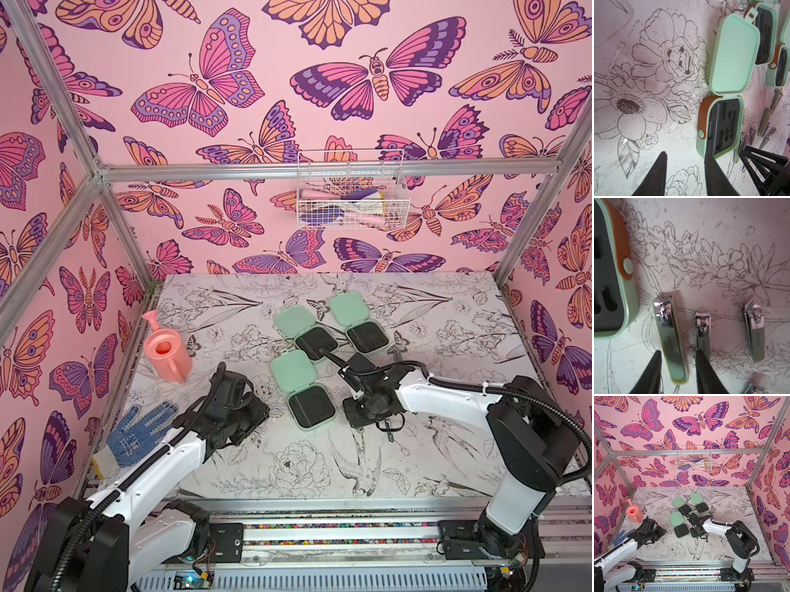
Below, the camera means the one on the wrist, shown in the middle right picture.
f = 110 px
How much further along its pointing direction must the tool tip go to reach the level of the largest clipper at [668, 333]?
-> 8 mm
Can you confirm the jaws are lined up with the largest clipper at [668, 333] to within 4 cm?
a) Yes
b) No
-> a
